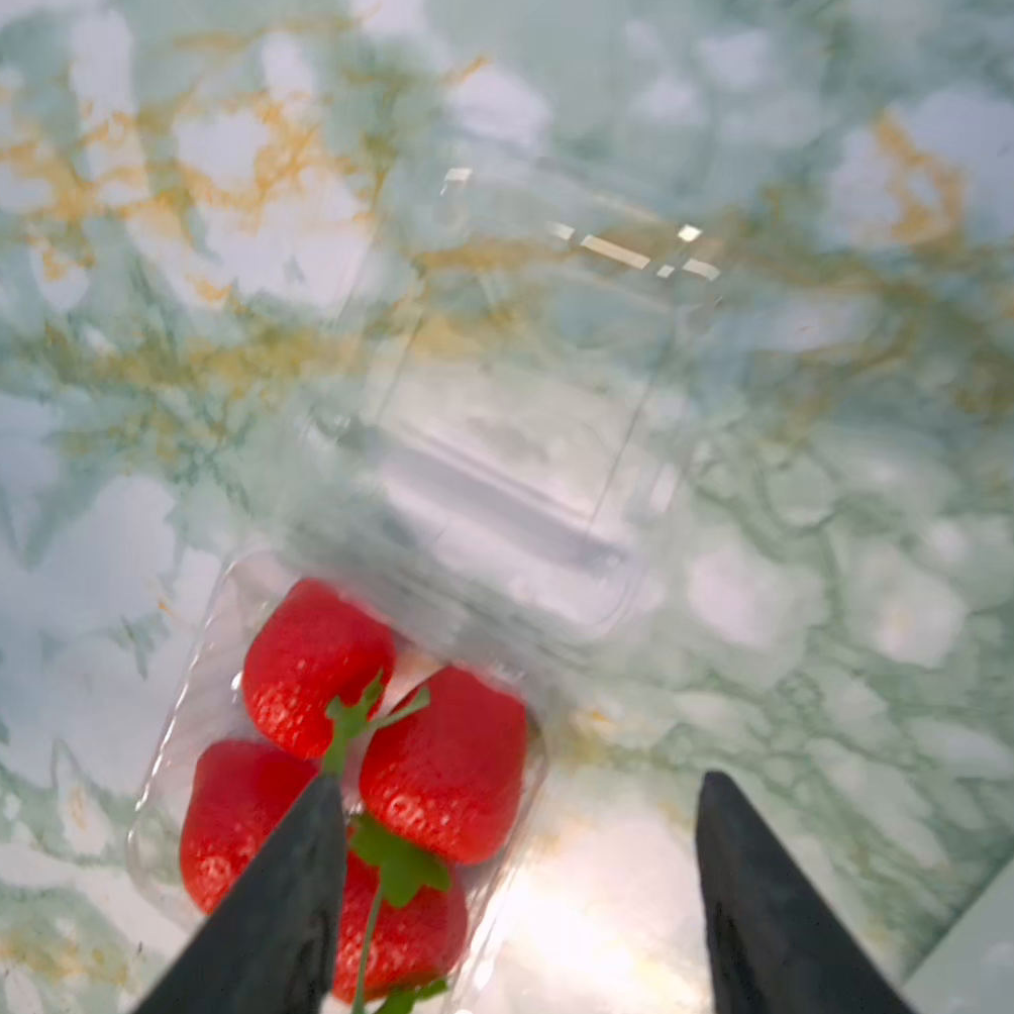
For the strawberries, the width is 3.1 centimetres.
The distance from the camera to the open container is 20.8 centimetres.
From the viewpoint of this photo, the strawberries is 17.3 centimetres away.
